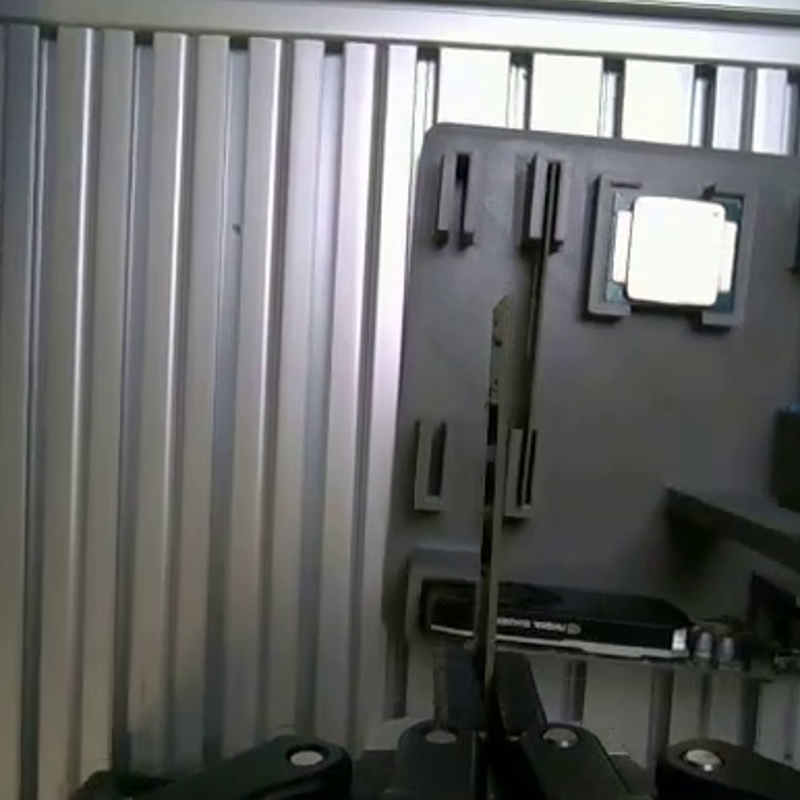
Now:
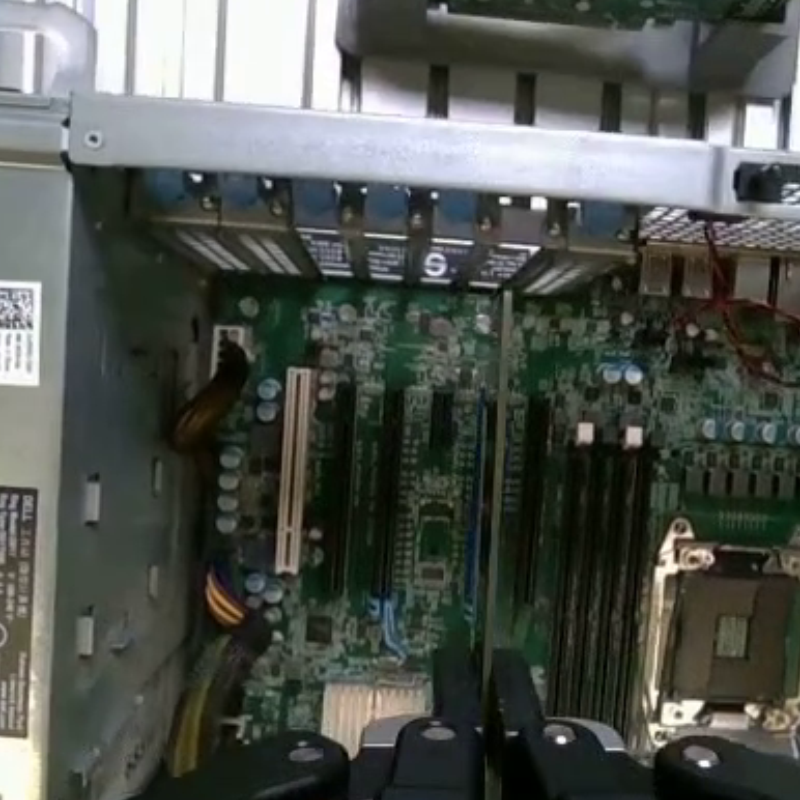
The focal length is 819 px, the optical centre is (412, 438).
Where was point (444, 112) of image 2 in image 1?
hidden
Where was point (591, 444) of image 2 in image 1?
out of view
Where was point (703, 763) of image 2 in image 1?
on the gripper
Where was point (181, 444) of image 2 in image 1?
out of view
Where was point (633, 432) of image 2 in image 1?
out of view
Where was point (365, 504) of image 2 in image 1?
out of view
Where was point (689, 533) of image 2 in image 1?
out of view
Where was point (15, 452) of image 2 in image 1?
out of view
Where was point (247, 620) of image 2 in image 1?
out of view
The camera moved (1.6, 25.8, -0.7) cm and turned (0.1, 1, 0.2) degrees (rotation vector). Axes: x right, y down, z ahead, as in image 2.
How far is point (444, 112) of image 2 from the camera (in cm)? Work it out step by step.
In image 1: hidden, so can't triangulate
Depth by eye: about 36.8 cm
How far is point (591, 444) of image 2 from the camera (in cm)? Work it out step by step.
In image 1: out of view, so can't triangulate
Depth by eye: about 35.3 cm
